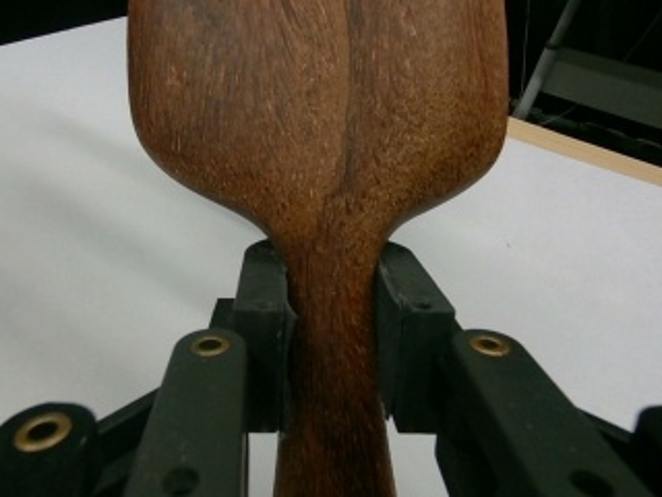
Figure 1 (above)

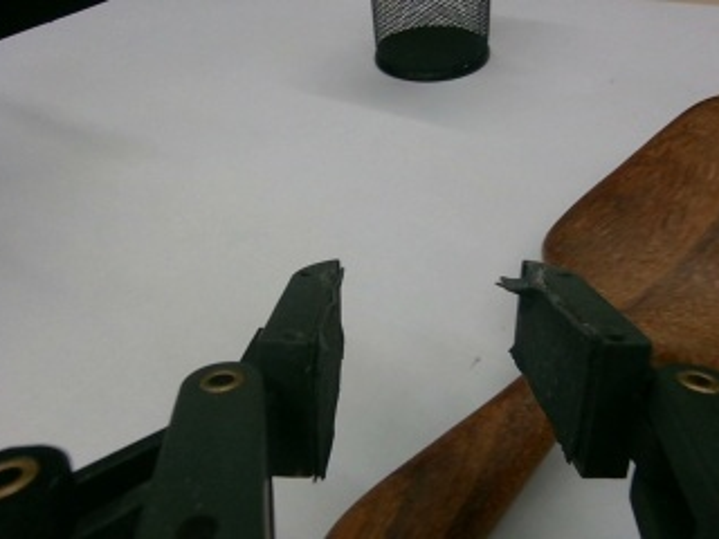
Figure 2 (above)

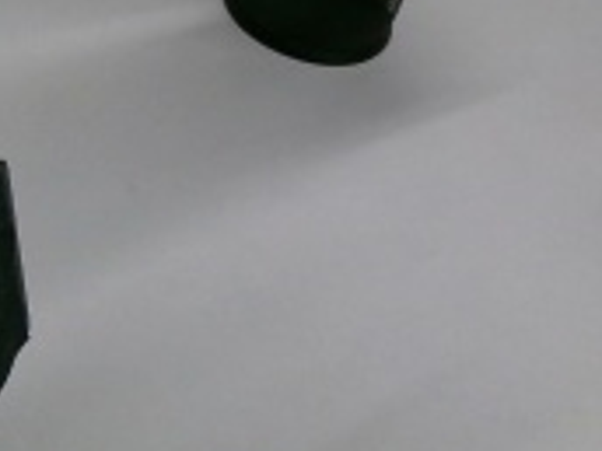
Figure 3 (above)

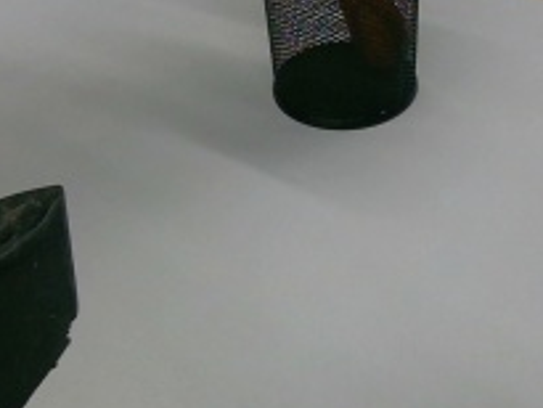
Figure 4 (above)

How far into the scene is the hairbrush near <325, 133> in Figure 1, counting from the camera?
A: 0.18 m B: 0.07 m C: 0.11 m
B: 0.07 m
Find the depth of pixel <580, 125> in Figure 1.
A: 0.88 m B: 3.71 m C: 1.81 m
C: 1.81 m
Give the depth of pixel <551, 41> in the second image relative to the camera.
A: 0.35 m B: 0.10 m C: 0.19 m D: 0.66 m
A: 0.35 m
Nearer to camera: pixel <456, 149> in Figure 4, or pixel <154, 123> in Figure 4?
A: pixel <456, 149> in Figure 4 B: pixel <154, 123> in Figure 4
A: pixel <456, 149> in Figure 4
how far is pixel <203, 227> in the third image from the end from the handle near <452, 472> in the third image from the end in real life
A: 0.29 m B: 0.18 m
B: 0.18 m
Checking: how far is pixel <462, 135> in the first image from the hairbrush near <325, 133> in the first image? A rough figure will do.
0.02 m
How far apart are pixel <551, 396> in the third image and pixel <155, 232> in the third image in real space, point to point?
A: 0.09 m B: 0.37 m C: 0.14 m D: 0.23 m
C: 0.14 m
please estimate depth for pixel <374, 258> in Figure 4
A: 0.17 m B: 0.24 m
B: 0.24 m
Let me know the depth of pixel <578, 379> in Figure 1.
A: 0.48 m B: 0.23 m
B: 0.23 m
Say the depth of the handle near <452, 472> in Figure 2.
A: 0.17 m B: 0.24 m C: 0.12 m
C: 0.12 m
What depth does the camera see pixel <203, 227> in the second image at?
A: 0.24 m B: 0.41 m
A: 0.24 m
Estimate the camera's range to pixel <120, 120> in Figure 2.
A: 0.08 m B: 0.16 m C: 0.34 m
C: 0.34 m
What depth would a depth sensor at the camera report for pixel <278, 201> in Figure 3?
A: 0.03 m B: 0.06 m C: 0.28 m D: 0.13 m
C: 0.28 m
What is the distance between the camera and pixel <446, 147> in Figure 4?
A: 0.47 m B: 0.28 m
B: 0.28 m
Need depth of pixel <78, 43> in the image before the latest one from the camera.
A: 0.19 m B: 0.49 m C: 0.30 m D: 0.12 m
C: 0.30 m
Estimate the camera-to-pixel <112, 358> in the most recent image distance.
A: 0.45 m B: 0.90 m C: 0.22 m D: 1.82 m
C: 0.22 m
